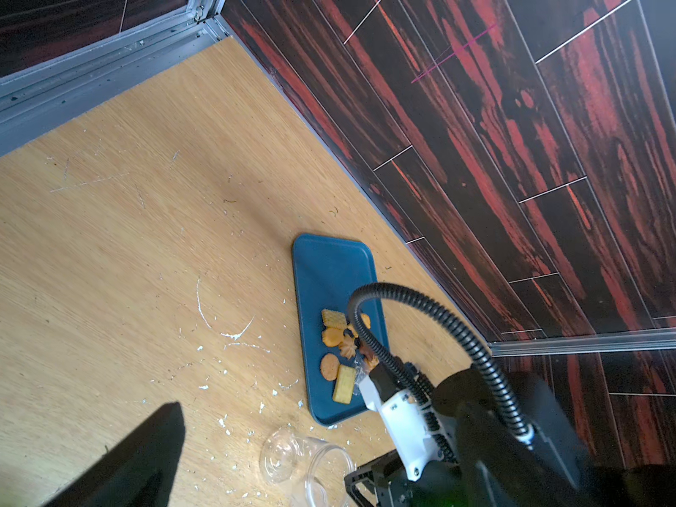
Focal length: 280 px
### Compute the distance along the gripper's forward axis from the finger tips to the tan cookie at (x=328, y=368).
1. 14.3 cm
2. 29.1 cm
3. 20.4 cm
2

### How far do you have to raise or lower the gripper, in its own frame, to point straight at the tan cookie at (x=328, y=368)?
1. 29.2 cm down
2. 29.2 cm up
1

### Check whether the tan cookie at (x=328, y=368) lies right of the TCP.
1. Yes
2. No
1

